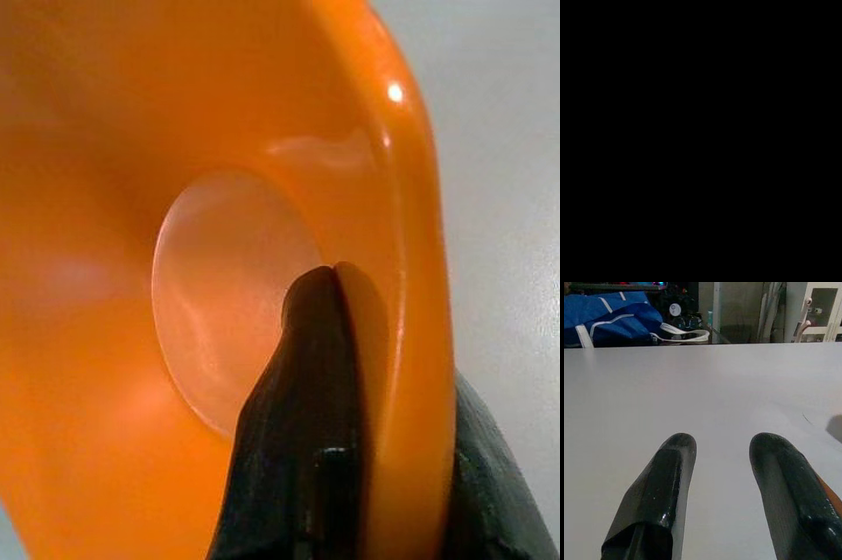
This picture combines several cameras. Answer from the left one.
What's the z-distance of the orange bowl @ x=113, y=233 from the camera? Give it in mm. 167 millimeters
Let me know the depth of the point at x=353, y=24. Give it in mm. 56 millimeters
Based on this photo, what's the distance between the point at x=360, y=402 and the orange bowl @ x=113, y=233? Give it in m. 0.129 meters
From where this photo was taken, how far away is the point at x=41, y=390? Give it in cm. 18.2 centimeters
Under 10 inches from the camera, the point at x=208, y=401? yes
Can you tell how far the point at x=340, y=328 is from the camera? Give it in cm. 7.0 centimeters
